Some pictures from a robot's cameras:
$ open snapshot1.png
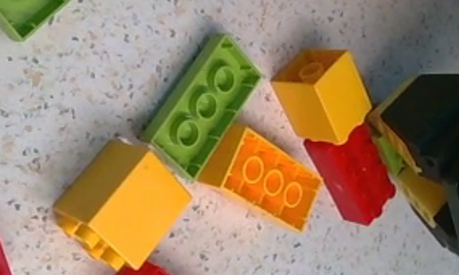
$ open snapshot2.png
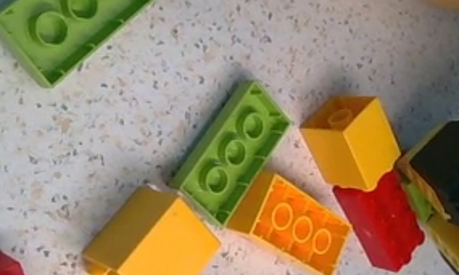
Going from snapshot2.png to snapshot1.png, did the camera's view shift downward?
Yes.
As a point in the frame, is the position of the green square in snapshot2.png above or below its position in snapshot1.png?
Below.
